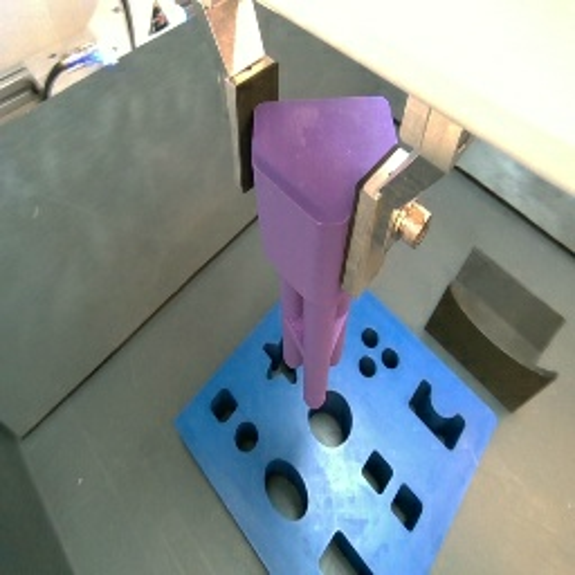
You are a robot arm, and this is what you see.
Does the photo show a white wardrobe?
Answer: No.
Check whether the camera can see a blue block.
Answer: Yes.
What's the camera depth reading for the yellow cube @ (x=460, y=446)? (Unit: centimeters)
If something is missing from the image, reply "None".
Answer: None
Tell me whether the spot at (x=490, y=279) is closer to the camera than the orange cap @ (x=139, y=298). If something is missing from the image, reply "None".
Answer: None
